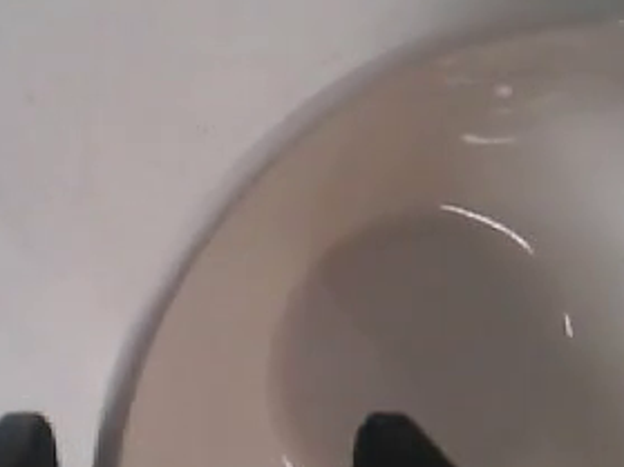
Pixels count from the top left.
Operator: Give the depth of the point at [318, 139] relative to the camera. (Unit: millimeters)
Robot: approximately 170 millimeters
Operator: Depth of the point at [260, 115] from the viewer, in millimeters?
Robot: approximately 170 millimeters
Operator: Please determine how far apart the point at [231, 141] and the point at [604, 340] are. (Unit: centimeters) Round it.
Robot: approximately 7 centimeters
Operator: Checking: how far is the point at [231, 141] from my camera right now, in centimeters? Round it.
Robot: approximately 17 centimeters
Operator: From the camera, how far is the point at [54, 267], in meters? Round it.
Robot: approximately 0.16 meters
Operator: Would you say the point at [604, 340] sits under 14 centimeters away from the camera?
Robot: nope
